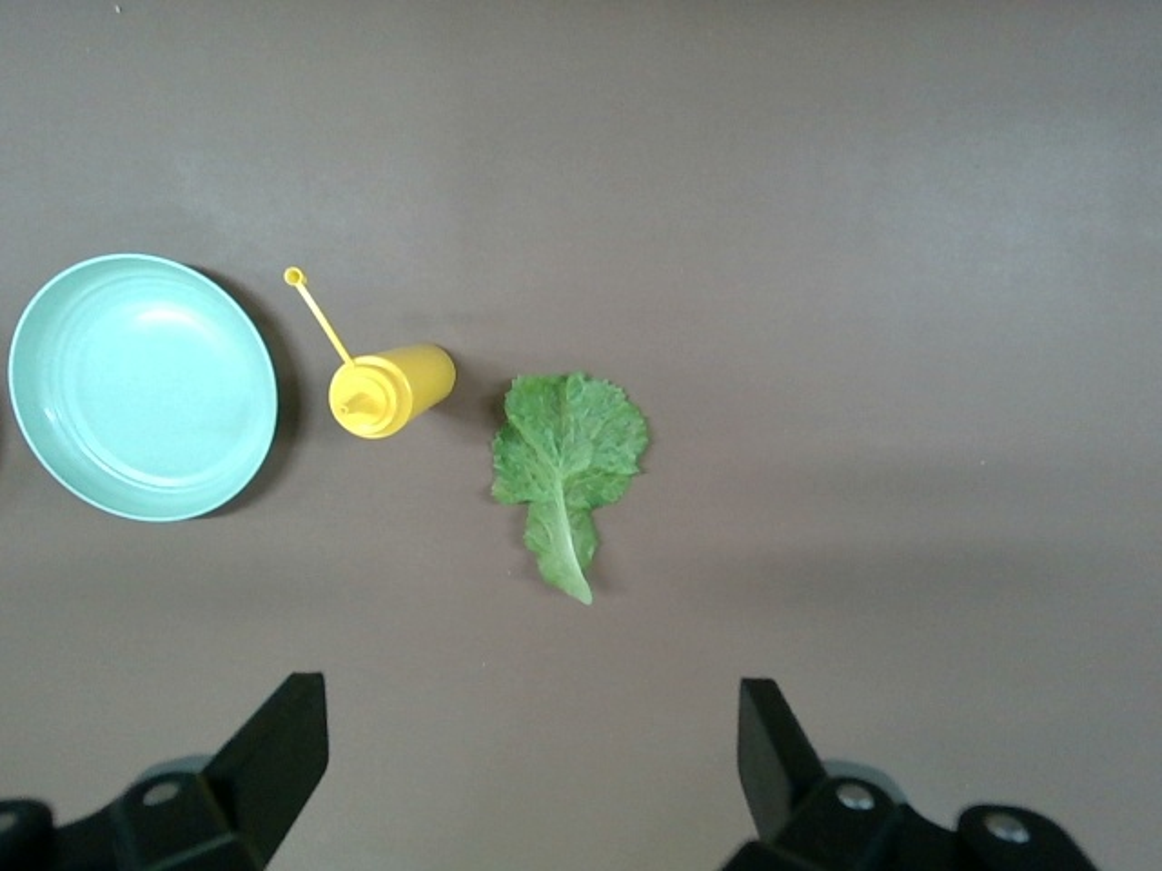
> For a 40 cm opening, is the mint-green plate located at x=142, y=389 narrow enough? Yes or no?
yes
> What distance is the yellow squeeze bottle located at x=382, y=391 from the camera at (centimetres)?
38.5 cm
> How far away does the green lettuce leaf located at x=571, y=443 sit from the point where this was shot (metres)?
0.523 m
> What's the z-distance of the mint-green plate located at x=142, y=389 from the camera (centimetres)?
53.3 cm
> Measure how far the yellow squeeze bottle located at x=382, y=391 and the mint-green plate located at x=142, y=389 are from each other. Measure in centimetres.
27.2 cm
